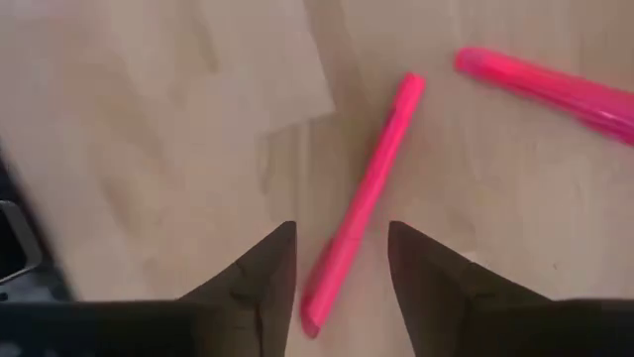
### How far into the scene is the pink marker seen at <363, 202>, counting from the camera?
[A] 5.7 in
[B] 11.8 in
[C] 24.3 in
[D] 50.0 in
A

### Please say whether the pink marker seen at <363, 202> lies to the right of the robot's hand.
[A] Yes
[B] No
A

